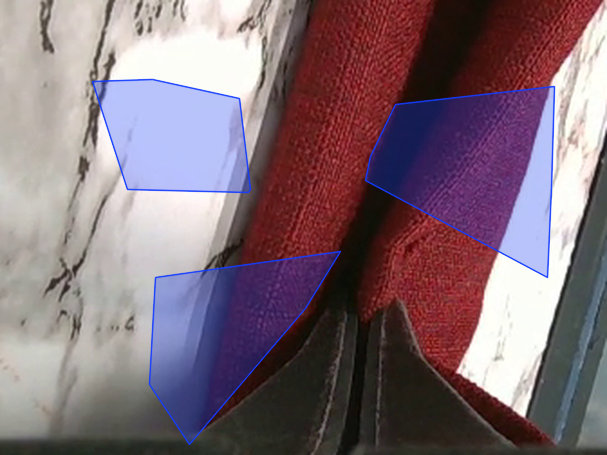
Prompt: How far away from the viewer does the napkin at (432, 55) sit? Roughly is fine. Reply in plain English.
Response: I'd estimate 0.14 metres.

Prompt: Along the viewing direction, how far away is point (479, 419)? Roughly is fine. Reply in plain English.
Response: That's 0.08 metres.

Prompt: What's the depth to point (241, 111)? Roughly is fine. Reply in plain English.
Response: Looks like 0.12 metres.

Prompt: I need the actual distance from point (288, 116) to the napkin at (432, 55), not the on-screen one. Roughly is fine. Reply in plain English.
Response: Around 0.04 metres, point to point.

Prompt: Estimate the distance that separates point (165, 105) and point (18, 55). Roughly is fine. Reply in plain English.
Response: Best guess: 0.02 metres.

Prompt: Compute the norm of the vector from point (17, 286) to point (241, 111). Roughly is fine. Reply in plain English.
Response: Approximately 0.04 metres.

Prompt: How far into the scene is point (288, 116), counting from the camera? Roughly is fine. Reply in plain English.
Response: 0.12 metres from the camera.

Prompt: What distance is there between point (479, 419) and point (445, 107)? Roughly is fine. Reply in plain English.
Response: Roughly 0.07 metres.

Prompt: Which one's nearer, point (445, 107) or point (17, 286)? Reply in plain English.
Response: point (17, 286)

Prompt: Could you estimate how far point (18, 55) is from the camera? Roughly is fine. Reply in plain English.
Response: It's roughly 0.09 metres from the lens.

